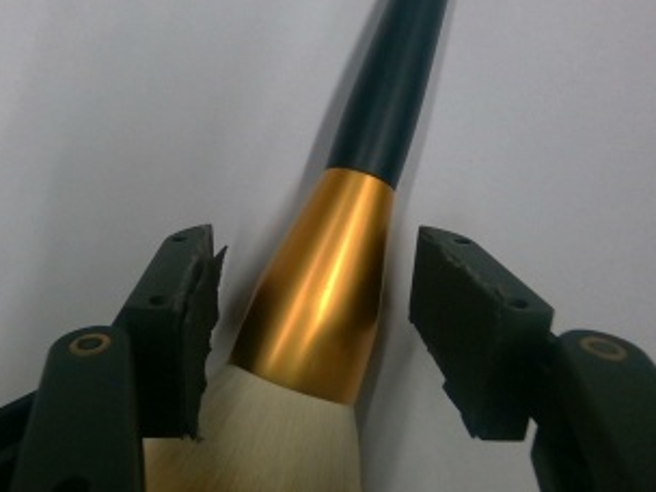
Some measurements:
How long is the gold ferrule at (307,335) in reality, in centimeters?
The estimated length of the gold ferrule at (307,335) is 4.6 cm.
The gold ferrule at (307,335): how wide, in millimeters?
To fit around the gold ferrule at (307,335), the fingers should spread 24 mm.
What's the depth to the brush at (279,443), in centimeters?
The estimated depth of the brush at (279,443) from the camera is 8.3 cm.
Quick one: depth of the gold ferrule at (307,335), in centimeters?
The distance between the lens and the gold ferrule at (307,335) is 9.2 cm.
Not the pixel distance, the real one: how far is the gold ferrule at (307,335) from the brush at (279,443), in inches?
The direct distance between the gold ferrule at (307,335) and the brush at (279,443) works out to 0.8 in.
